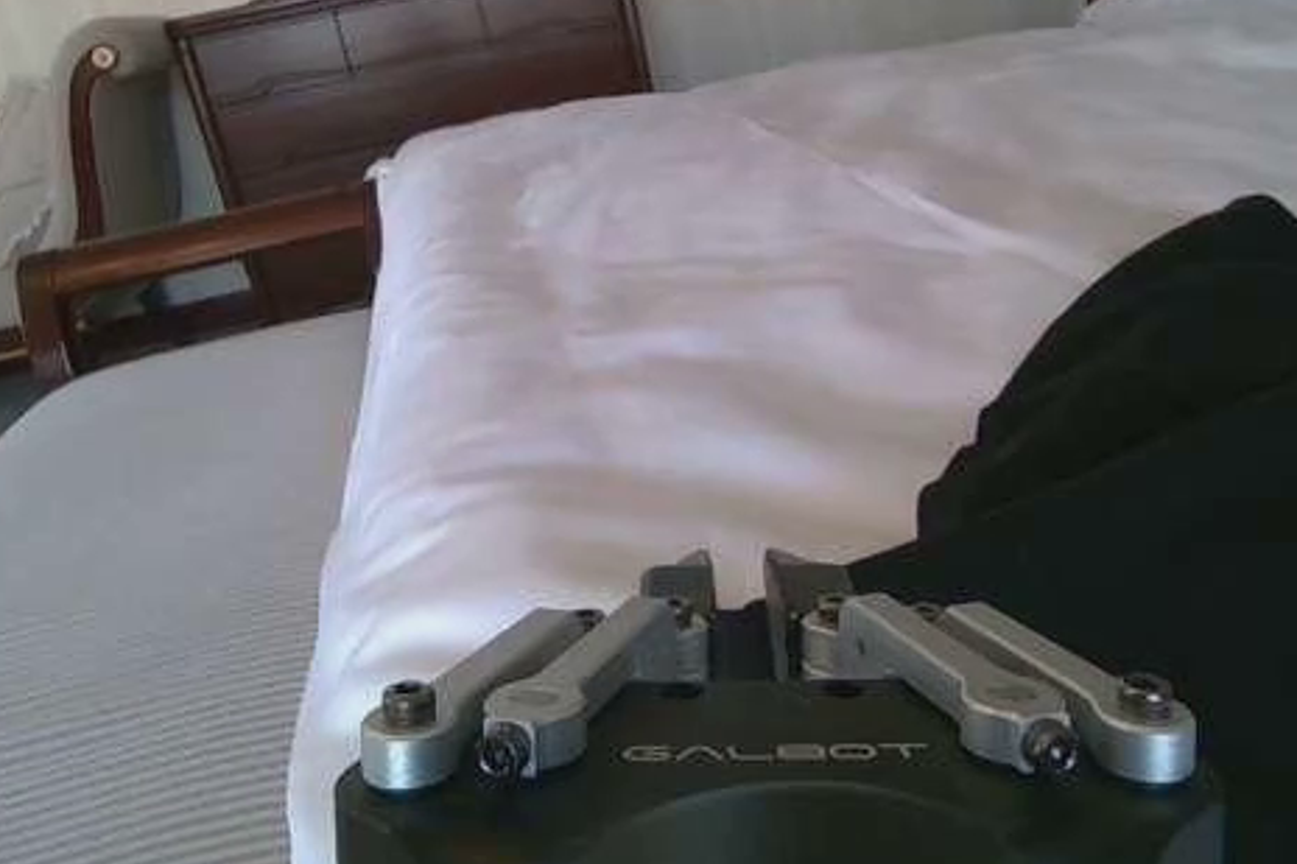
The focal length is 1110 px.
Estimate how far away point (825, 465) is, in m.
0.36
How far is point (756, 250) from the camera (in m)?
0.63
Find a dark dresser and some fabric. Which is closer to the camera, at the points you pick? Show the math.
Dark dresser: pixel (314, 82), depth ≈ 275.1 cm
Fabric: pixel (716, 317), depth ≈ 51.3 cm
Comparison: 51.3 < 275.1
Answer: fabric
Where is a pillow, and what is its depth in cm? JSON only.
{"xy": [9, 219], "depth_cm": 264.0}
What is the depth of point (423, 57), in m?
2.79
